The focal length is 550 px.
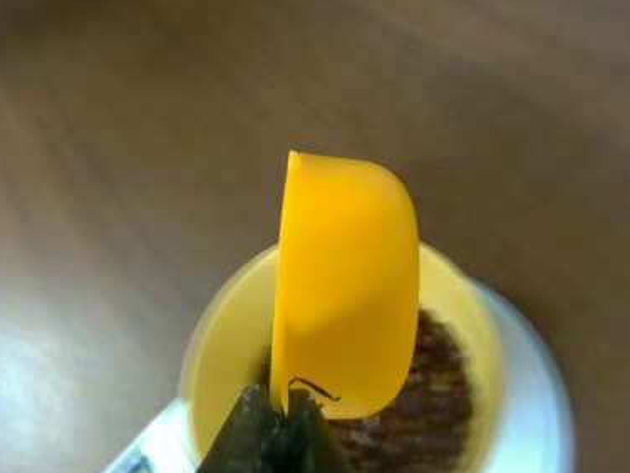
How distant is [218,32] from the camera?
461 mm

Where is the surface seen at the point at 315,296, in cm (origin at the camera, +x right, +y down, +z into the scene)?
(0.0, 1.2, 10.8)

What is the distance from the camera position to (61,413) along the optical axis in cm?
33.6

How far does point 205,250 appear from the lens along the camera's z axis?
35.6cm

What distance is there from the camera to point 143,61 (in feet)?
1.585

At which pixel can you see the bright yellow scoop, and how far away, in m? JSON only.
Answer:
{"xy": [342, 284], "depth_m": 0.110}

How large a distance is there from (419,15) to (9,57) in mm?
461

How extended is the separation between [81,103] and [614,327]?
452 millimetres

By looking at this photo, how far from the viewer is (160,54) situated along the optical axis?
47.8cm

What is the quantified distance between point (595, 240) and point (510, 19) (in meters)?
0.167

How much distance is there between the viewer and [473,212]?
30.3 cm

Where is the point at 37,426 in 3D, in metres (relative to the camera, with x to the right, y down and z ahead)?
(-0.176, 0.121, 0.338)

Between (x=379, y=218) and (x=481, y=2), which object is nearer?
(x=379, y=218)

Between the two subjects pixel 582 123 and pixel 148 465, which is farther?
pixel 582 123

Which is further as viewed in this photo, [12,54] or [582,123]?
[12,54]

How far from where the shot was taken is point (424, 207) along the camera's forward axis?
1.034ft

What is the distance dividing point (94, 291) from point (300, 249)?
307mm

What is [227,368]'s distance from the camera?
235 millimetres
